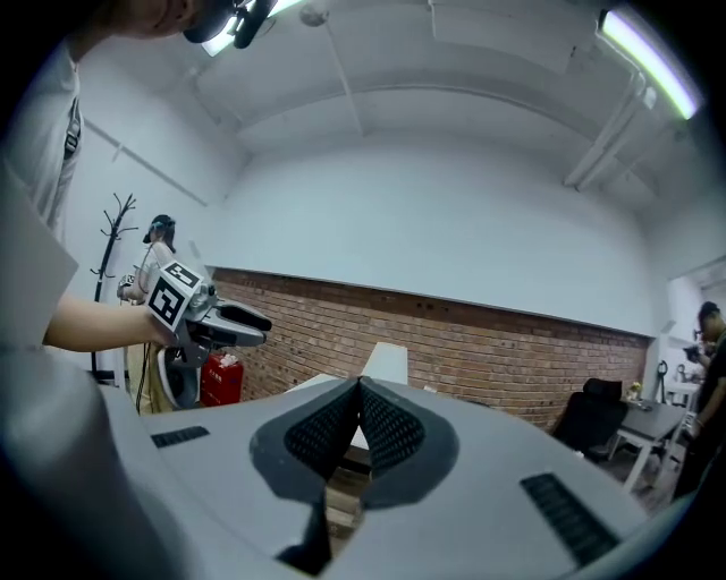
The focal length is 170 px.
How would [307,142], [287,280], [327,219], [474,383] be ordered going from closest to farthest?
[474,383] → [327,219] → [287,280] → [307,142]

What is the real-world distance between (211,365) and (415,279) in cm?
189.0

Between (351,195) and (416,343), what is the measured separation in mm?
1235

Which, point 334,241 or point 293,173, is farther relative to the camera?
point 293,173

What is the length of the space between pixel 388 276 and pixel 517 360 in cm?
109.7

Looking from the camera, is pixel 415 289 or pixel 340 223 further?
pixel 340 223

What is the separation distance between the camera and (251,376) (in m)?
1.318

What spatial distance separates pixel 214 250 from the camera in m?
1.588

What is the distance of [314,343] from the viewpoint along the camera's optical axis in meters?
1.253

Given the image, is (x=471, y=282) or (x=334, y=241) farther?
(x=334, y=241)

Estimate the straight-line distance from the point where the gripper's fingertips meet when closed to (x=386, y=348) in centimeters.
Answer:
68.3

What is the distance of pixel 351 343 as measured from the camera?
1194mm

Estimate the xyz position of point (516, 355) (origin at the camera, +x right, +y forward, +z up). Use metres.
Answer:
(1.062, 0.916, -0.454)

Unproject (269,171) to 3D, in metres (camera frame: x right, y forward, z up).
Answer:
(-1.131, 1.658, 1.422)

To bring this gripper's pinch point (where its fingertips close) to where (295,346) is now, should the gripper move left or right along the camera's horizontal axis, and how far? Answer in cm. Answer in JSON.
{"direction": "left", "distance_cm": 54.1}

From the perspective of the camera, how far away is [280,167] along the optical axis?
161.9cm

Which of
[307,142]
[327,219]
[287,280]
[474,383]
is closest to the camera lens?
[474,383]

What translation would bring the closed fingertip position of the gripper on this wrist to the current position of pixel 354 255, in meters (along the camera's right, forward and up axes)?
(-0.058, 1.058, 0.292)

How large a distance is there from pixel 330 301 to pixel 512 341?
135.6 cm

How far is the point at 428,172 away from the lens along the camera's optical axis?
118.2 centimetres

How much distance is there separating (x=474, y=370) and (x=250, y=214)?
8.017 ft

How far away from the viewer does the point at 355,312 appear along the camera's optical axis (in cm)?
123.5

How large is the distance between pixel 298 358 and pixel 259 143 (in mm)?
2788

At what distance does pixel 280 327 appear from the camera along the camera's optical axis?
4.419 ft

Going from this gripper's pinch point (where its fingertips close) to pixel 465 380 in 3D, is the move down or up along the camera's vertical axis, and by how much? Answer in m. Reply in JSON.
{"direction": "down", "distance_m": 0.550}

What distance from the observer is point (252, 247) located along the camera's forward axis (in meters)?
1.422

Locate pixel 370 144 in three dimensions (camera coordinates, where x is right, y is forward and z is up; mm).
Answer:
(63, 1385, 1434)
